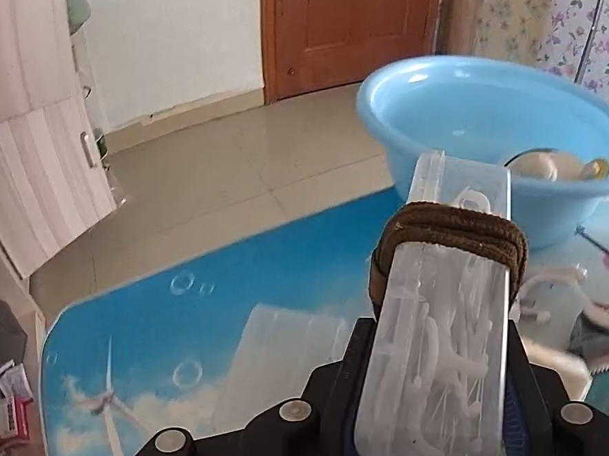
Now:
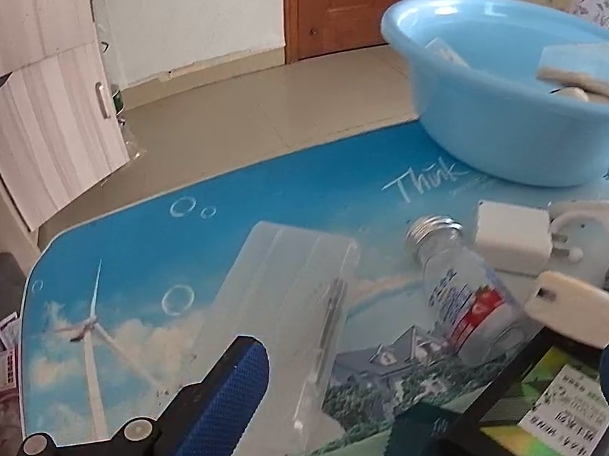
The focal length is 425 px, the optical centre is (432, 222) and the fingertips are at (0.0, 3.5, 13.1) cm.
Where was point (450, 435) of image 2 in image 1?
out of view
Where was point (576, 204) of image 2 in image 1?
[544, 268]
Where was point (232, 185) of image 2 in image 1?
[226, 262]
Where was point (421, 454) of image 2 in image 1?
out of view
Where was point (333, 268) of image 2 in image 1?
[326, 349]
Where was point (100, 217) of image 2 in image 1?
[105, 292]
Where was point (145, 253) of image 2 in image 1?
[152, 329]
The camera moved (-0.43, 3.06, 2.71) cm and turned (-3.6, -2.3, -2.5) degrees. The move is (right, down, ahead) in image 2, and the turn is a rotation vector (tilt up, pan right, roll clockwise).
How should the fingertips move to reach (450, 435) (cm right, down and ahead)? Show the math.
In image 1: out of view, so can't triangulate
Depth by eye: about 14.6 cm
Right of the camera: about 0.7 cm
Down from the camera: about 8.0 cm
Offset = (right, down, depth) - fingertips = (0.7, 8.0, 14.6) - (0.0, 3.5, 13.1) = (0.7, 4.5, 1.5) cm
Between the fingers? no
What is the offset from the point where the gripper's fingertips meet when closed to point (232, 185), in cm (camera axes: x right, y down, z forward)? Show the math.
In image 1: (226, 262)
Lens distortion: too large to triangulate
Depth by eye: about 27.9 cm
Right of the camera: about -14.3 cm
Down from the camera: about -2.7 cm
Offset = (right, down, depth) - fingertips = (-14.3, -2.7, 27.9) - (0.0, 3.5, 13.1) = (-14.3, -6.2, 14.8) cm
Between the fingers? no
